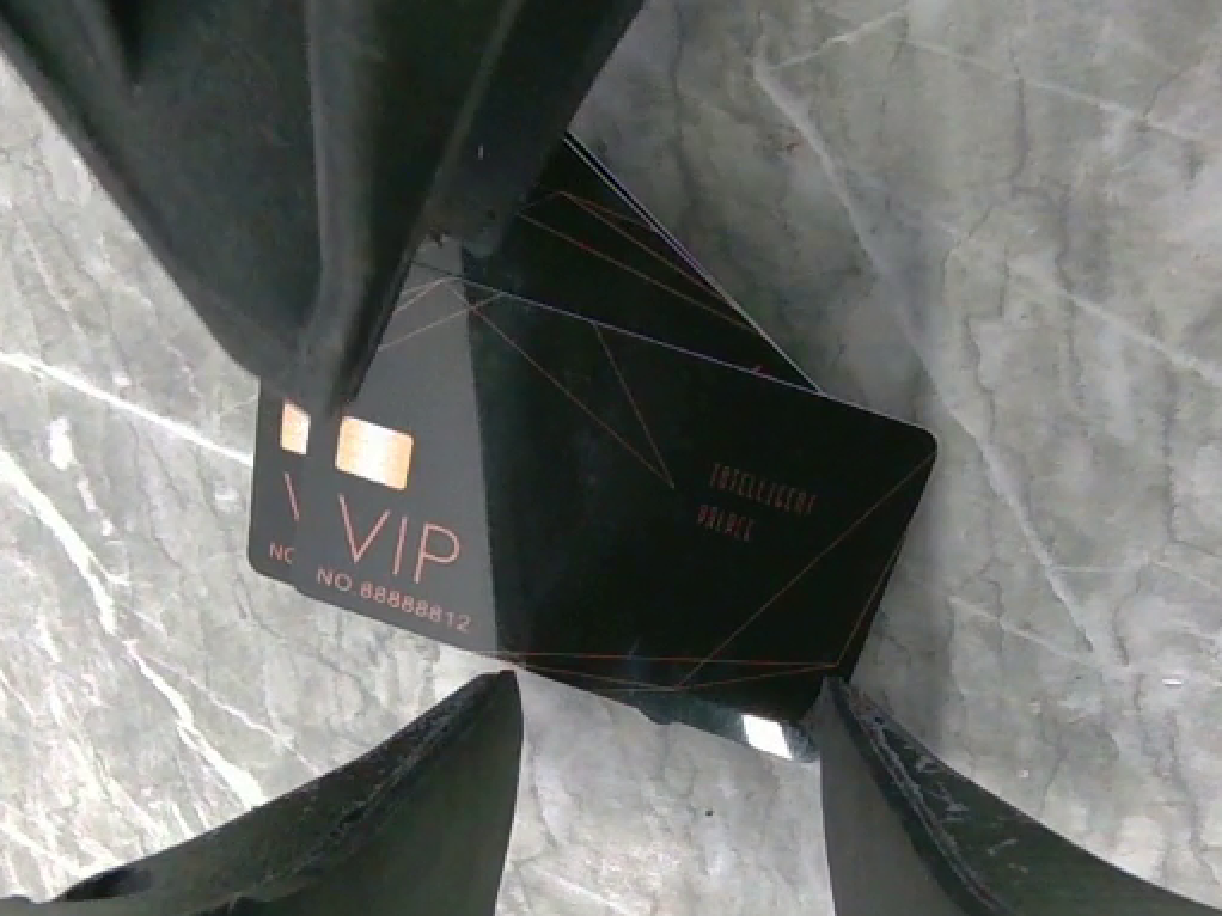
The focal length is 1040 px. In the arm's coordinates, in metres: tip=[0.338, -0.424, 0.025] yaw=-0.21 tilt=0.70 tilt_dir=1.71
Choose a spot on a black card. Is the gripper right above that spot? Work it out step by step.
Black card: at (589, 496)
Spot straight below the gripper: (683, 685)
Gap right in the picture ~ -0.013 m
Gap up in the picture ~ 0.028 m
Picture right, in the arm's axes = (cos(yaw), sin(yaw)) = (cos(-0.21), sin(-0.21)) = (0.978, -0.208)
Picture up, in the arm's axes = (-sin(yaw), cos(yaw)) = (0.208, 0.978)
Move = gap right * picture right + gap up * picture up = -0.013 * (0.978, -0.208) + 0.028 * (0.208, 0.978) = (-0.007, 0.030) m
Goal = tip + move = (0.338, -0.424) + (-0.007, 0.030) = (0.331, -0.394) m
Distance to move = sqrt((-0.007)**2 + 0.030**2) = 0.031 m
Lined up (within 0.02 m)? 0.031 >= 0.02, so no
